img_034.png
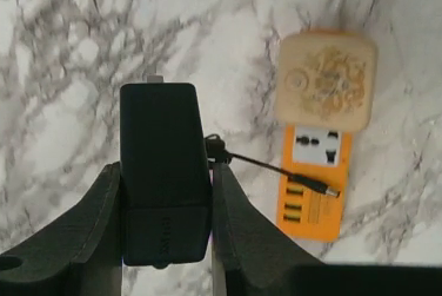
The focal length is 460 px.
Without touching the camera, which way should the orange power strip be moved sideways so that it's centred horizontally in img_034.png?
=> Left.
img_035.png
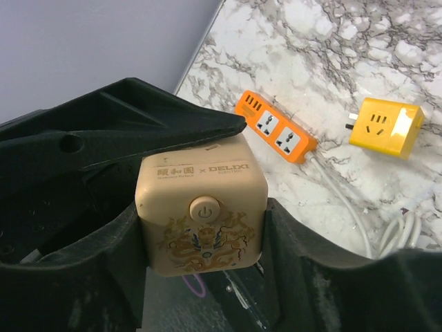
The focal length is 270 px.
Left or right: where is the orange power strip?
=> Right.
